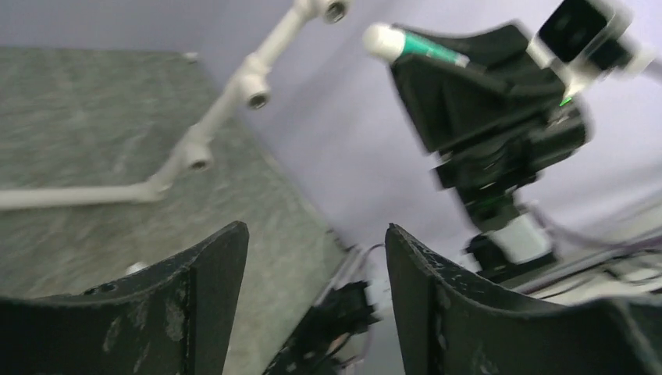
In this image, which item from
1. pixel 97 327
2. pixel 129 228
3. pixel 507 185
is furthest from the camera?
pixel 129 228

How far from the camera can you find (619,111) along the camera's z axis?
2.206 feet

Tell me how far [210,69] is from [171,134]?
1.094ft

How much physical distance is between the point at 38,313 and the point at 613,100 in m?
0.895

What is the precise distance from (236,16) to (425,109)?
2.702ft

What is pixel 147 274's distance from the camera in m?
0.087

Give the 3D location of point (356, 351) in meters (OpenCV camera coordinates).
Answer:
(0.058, 0.357, 0.739)

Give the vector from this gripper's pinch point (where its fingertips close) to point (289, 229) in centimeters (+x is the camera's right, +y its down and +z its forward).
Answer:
(-9.2, 7.8, 66.2)

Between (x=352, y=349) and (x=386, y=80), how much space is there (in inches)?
24.09

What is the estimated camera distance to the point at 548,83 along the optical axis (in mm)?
223

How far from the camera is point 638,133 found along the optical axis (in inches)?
26.62

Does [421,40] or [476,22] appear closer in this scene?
[421,40]

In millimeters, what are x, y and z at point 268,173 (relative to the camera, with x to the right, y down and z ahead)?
(-159, -41, 876)

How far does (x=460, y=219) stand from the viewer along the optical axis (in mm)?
827

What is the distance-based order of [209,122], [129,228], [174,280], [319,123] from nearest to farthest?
[174,280]
[209,122]
[129,228]
[319,123]

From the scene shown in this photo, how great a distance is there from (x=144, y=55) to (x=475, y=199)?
0.810 meters

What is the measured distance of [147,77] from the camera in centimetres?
75.8

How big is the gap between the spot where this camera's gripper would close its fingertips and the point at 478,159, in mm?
185

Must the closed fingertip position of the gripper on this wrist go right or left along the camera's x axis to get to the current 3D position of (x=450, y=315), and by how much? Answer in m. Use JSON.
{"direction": "right", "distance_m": 0.031}

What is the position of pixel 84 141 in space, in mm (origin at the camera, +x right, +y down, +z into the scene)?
(-419, -83, 569)

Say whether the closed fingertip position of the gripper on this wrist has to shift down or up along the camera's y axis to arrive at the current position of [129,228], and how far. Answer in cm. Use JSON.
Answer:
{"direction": "down", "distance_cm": 4.5}

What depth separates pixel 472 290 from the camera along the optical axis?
3.02 inches

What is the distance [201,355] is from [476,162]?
0.256 m

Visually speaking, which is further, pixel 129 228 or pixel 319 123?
pixel 319 123

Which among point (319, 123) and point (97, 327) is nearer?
point (97, 327)

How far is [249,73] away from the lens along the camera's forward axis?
0.434 metres

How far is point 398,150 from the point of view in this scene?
82.8cm
